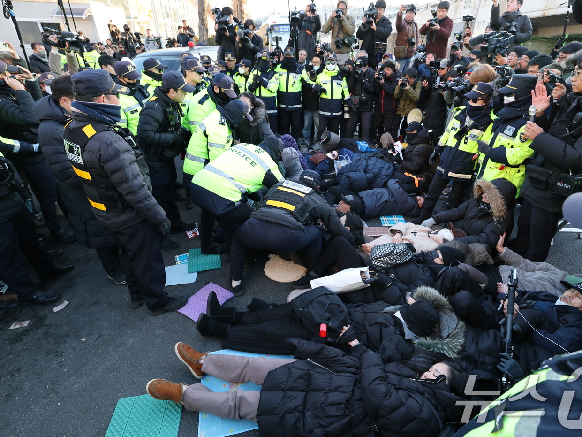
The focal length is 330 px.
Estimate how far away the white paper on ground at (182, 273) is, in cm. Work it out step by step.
Endpoints: (165, 276), (197, 272)
Physical span ≈ 33.3 cm
Span in the image = √((197 - 165)² + (276 - 272)²) = 32 px
Depth = focal length × physical span / span in the image = 330 × 33.3 / 32 = 343.4 cm
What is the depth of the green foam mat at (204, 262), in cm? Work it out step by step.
Endpoints: (188, 260), (221, 260)
Physical span ≈ 36.9 cm
Span in the image = 221 - 188 = 33 px
Depth = focal length × physical span / span in the image = 330 × 36.9 / 33 = 369.0 cm
